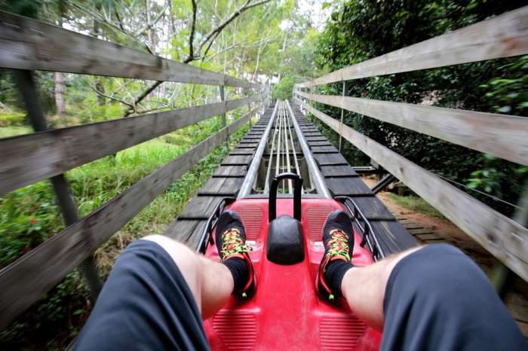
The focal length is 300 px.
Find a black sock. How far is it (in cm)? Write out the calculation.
Location: (238, 272)
Opposite edges: (234, 257), (243, 288)
Span in pixels = √((243 - 234)² + (288 - 257)²) = 32 px
Physical span ≈ 9.4 cm
Depth = focal length · physical span / span in pixels = 300 · 9.4 / 32 = 88.1 cm
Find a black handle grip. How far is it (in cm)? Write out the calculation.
Location: (296, 195)
Opposite edges: (270, 221), (292, 173)
Span in pixels = √((292 - 270)² + (221 - 173)²) = 53 px
Physical span ≈ 19.1 cm
Depth = focal length · physical span / span in pixels = 300 · 19.1 / 53 = 108.1 cm
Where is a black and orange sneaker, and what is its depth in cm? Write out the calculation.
Location: (335, 254)
Opposite edges: (328, 299), (342, 211)
Span in pixels = √((342 - 328)² + (299 - 211)²) = 89 px
Physical span ≈ 28.4 cm
Depth = focal length · physical span / span in pixels = 300 · 28.4 / 89 = 95.7 cm
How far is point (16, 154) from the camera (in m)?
0.636
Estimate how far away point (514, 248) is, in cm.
69.2
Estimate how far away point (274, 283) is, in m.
0.913
